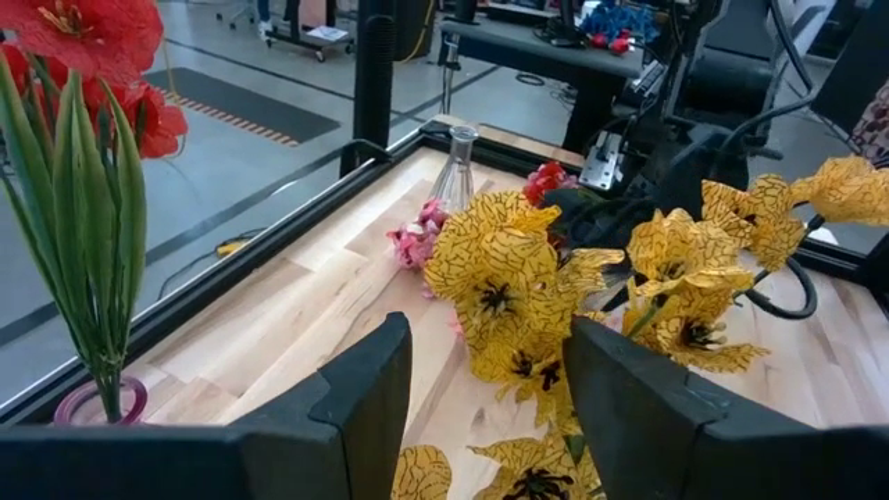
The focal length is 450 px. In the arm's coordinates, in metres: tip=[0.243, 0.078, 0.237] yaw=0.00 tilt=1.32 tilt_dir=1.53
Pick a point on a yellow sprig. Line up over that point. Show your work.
Yellow sprig: at (514, 264)
Going straight down, the gripper lands at: (485, 350)
Gap right in the picture ≈ 0.004 m
Gap up in the picture ≈ 0.010 m
Picture right, in the arm's axes = (cos(yaw), sin(yaw)) = (cos(0.00), sin(0.00)) = (1.000, 0.000)
Picture up, in the arm's axes = (-sin(yaw), cos(yaw)) = (0.000, 1.000)
Move = gap right * picture right + gap up * picture up = 0.004 * (1.000, 0.000) + 0.010 * (0.000, 1.000) = (0.004, 0.010) m
Goal = tip + move = (0.243, 0.078) + (0.004, 0.010) = (0.247, 0.088) m
Length of the move = sqrt(0.004^2 + 0.010^2) = 0.011 m
Lined up before the move (within 0.02 m)? 0.011 < 0.02, so yes
